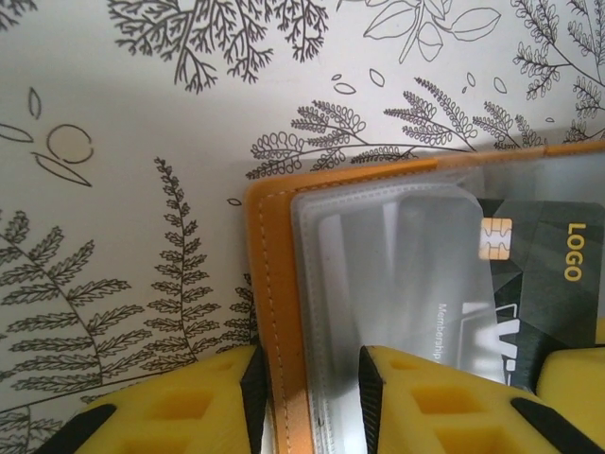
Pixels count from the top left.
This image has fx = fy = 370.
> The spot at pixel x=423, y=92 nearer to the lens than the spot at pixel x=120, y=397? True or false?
False
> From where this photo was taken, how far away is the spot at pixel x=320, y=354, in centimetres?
9.2 cm
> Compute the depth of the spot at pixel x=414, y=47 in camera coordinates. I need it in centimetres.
9.9 cm
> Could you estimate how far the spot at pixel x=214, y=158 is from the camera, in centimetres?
8.1 cm
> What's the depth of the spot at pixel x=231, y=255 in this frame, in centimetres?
8.7 cm
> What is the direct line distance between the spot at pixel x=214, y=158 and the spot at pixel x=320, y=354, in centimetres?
5.4 cm
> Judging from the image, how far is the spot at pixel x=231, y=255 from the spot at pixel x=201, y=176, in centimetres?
2.0 cm
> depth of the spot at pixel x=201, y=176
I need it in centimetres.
8.0 cm
